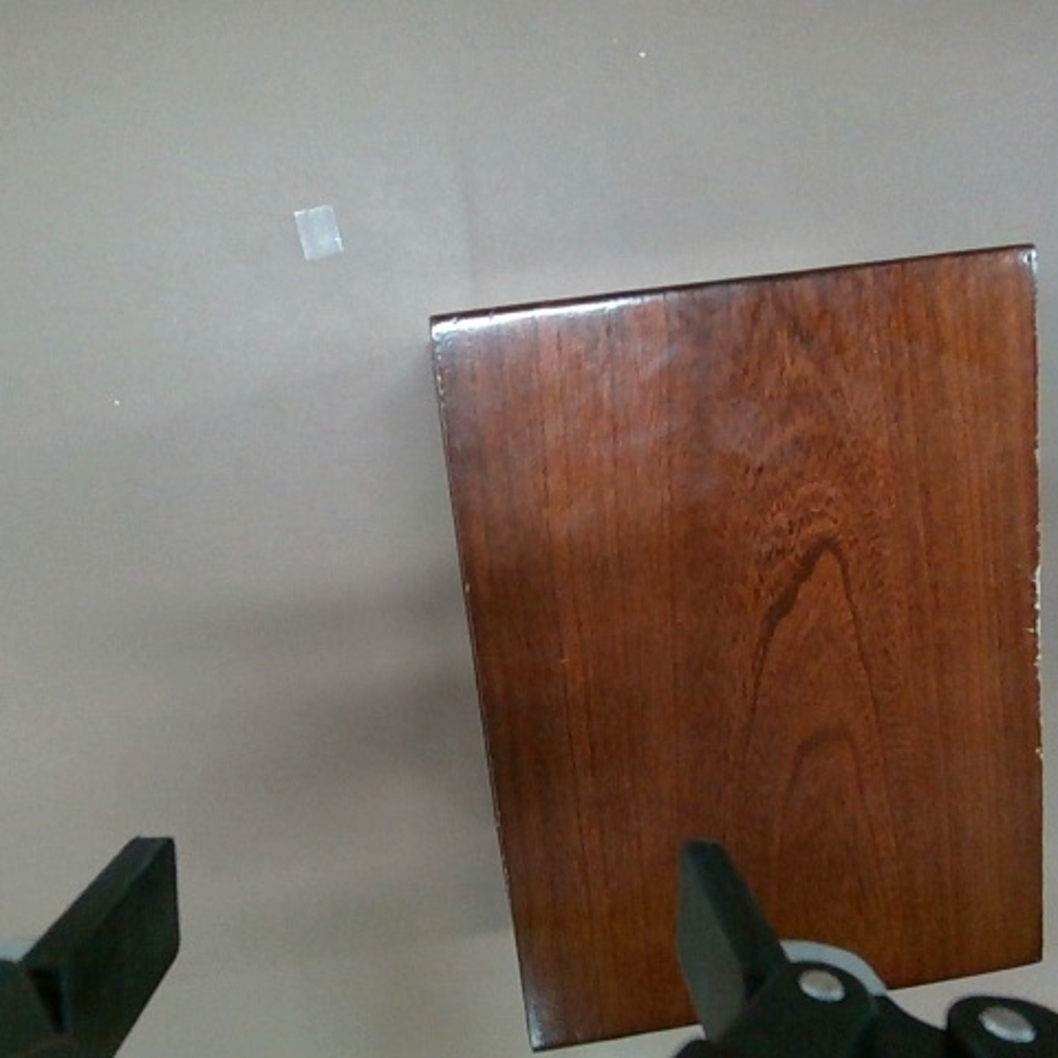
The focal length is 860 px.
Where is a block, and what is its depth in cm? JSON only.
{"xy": [748, 497], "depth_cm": 36.2}
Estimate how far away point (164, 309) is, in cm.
53.1
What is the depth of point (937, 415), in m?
0.36
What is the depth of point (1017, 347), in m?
0.36
